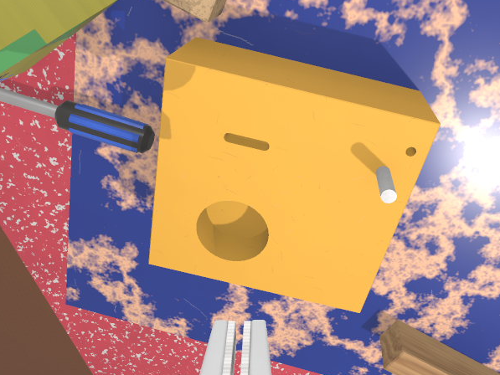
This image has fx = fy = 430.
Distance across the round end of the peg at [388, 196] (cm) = 0.7
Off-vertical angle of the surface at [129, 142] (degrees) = 82
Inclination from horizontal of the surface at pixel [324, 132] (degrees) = 0
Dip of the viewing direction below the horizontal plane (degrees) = 59
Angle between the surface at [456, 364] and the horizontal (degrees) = 90
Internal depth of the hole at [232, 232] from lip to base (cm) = 2.2
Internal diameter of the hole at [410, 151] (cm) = 0.5
